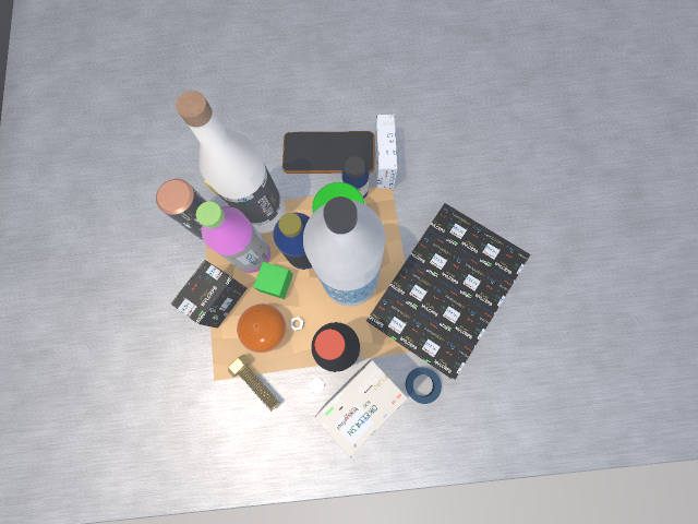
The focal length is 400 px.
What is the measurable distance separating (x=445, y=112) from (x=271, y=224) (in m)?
0.37

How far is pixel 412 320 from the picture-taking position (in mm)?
611

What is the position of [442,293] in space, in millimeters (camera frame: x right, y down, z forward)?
(143, 48, 619)

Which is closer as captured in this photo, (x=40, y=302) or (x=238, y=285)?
(x=238, y=285)

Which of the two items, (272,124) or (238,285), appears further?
(272,124)

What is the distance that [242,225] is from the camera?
530 millimetres

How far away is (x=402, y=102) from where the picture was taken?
73.1 cm

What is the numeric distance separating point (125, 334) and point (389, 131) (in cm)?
53.0

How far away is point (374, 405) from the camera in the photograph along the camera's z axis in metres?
0.46

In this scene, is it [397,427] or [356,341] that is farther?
[397,427]

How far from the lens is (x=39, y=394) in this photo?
2.077 ft

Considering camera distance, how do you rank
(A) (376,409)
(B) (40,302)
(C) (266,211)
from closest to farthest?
(A) (376,409), (C) (266,211), (B) (40,302)

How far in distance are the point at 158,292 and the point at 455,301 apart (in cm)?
47.7

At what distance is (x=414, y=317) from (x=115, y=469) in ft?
1.65

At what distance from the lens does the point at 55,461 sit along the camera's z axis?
61.0 centimetres

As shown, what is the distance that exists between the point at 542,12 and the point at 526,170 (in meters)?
0.33

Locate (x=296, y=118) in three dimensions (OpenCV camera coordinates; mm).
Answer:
(-95, -259, 731)

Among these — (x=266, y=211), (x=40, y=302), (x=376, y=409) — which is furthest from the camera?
(x=40, y=302)

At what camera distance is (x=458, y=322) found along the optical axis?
23.94 inches

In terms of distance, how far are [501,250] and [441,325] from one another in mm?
152

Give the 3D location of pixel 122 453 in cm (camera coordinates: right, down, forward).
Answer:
(-34.1, 28.8, 60.9)

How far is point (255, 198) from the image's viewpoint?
551 mm

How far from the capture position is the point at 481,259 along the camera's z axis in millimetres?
629
